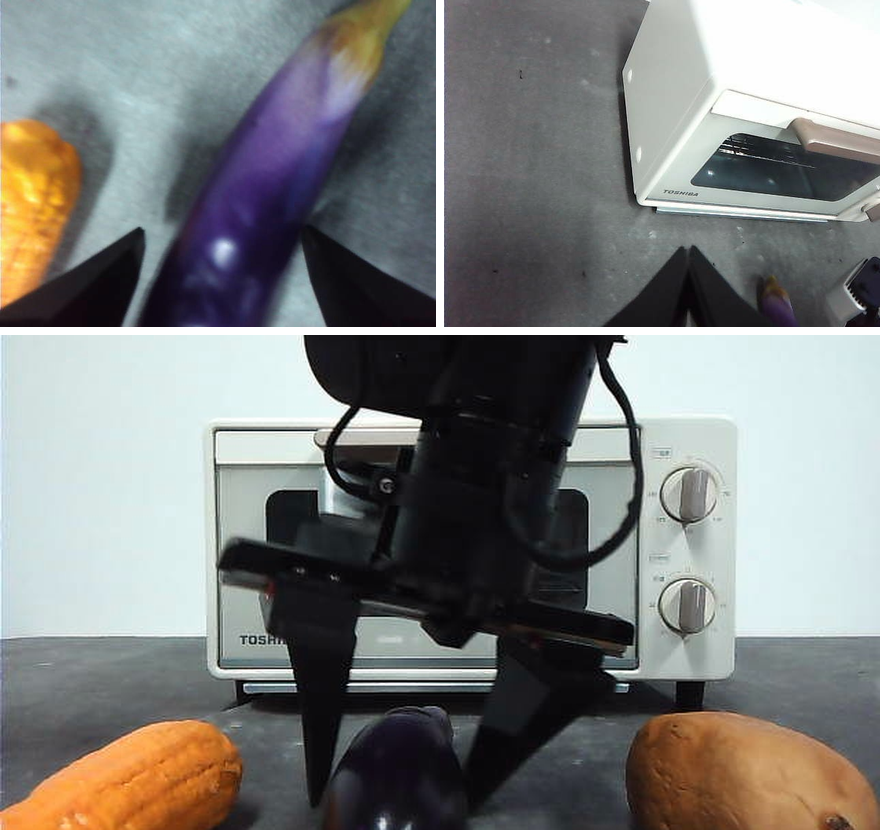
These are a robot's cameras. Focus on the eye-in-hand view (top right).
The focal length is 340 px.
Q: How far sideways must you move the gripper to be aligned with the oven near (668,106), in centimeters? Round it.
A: Left 2cm
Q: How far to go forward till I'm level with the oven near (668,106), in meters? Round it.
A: Around 0.20m
